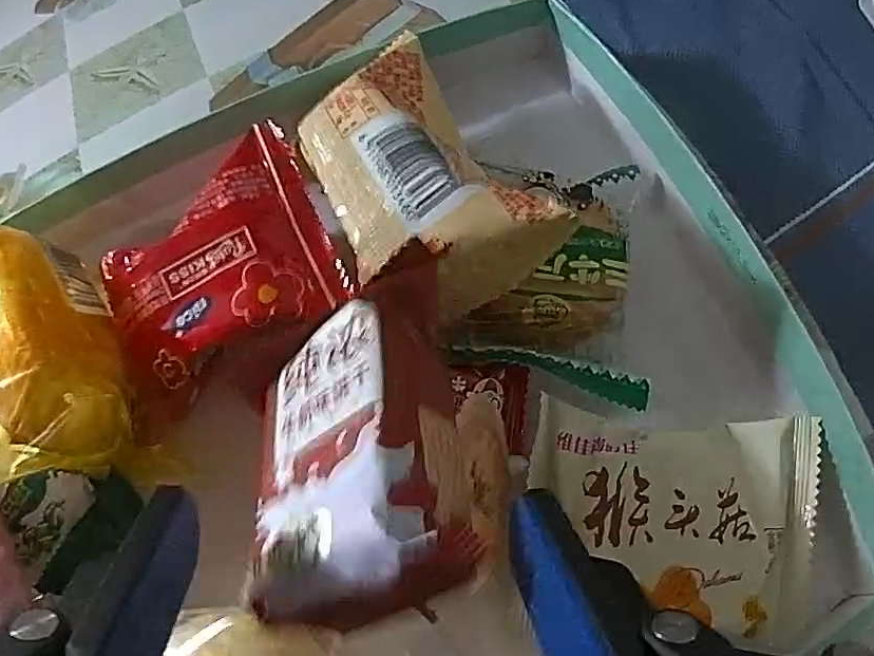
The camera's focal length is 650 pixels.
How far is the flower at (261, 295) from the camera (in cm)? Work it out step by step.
Actual size ~ 1.8 cm
Edge pixels: (240, 287), (300, 310)
Size in pixels = sqrt((300 - 240)**2 + (310 - 287)**2) = 64 px
Distance from the camera = focal length * actual size / size in pixels = 650 * 1.8 / 64 = 18.3 cm
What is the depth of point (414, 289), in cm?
15.3
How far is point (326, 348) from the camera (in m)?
0.149
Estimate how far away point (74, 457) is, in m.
0.166
